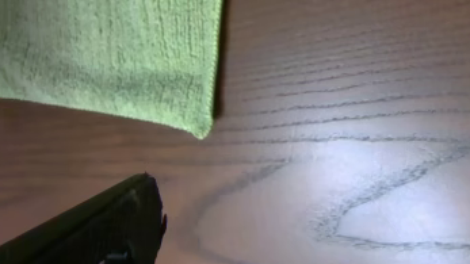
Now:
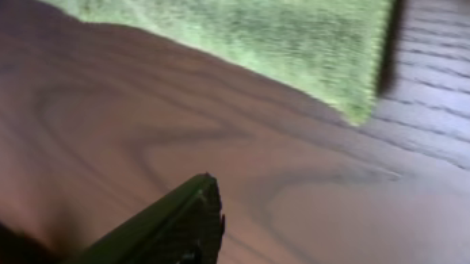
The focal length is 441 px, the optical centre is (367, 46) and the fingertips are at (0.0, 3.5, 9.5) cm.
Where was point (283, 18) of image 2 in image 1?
[151, 79]
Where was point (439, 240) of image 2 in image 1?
[317, 197]
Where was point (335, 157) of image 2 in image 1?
[238, 168]
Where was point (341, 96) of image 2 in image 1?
[192, 122]
